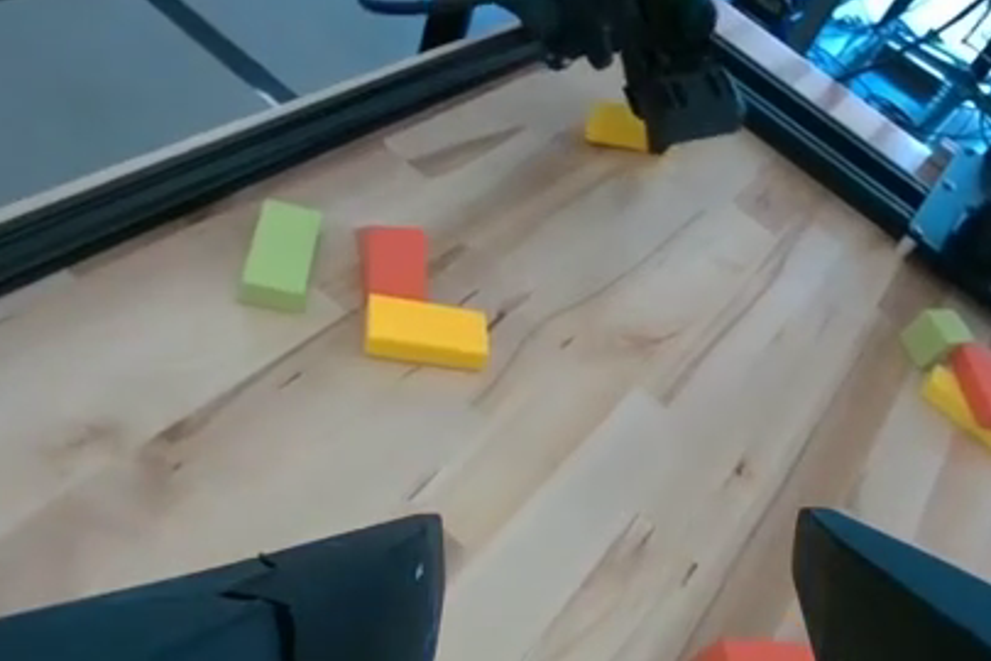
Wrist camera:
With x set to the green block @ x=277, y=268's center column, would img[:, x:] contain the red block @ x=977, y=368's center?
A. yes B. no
A

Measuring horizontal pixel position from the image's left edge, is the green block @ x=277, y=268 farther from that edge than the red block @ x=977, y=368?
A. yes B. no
B

